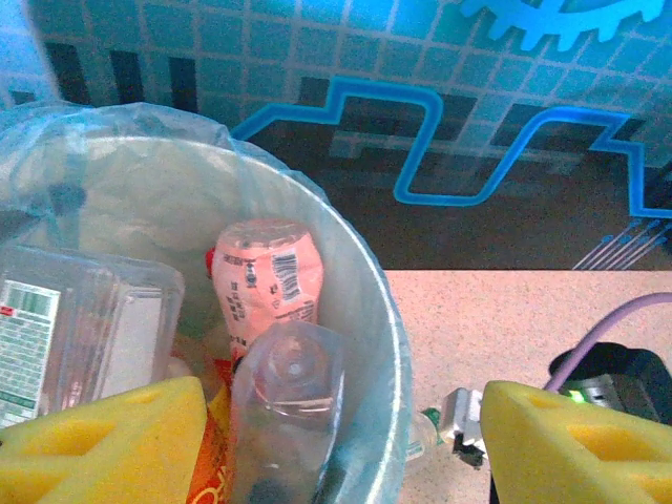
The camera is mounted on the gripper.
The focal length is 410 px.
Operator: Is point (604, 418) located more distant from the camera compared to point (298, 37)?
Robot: No
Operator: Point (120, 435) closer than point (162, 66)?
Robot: Yes
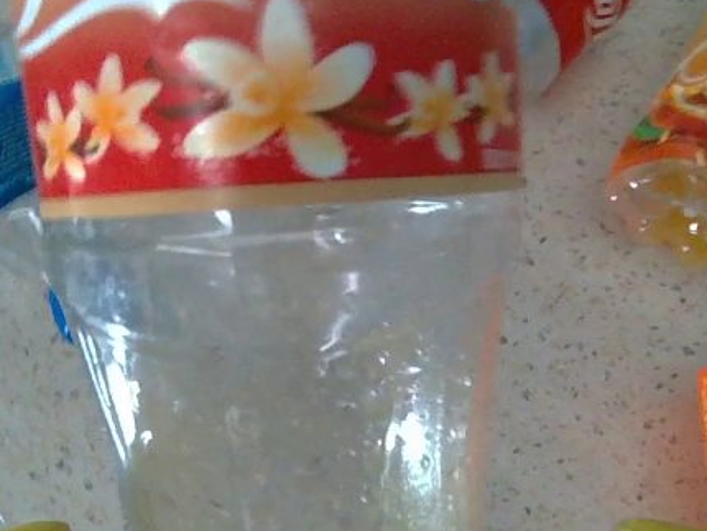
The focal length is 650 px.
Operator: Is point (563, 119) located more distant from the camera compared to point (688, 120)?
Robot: Yes
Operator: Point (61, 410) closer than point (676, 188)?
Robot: No
